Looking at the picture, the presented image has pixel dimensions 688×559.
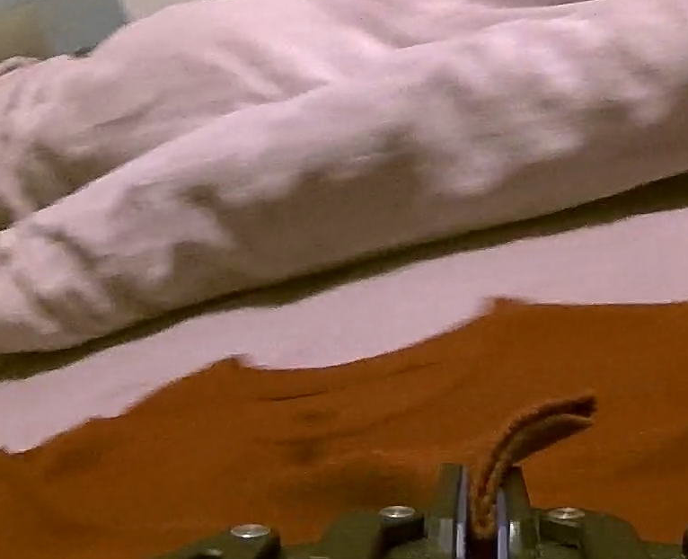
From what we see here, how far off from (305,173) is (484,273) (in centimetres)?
14.8

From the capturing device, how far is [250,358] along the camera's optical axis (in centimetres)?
46.3

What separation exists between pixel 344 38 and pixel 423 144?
526mm

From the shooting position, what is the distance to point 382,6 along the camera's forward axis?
0.950 m

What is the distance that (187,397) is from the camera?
422 millimetres

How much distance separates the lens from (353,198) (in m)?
0.472

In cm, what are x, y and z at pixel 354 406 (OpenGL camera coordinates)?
(0.4, -6.4, -33.5)

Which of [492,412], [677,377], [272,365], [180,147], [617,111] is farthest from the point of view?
[180,147]

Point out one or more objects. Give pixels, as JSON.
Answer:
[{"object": "sweater", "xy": [381, 436]}]

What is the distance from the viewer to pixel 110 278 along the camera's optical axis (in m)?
0.570

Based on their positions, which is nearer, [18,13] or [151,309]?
[151,309]

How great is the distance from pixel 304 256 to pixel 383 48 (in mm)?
502

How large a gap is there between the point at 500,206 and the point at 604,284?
0.352ft

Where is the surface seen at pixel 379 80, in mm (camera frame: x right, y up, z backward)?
(22, 144, -473)

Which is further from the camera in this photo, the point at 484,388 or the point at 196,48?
the point at 196,48

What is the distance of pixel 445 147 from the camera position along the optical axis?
17.20 inches

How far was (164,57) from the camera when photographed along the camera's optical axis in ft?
2.499

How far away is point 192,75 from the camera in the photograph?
754mm
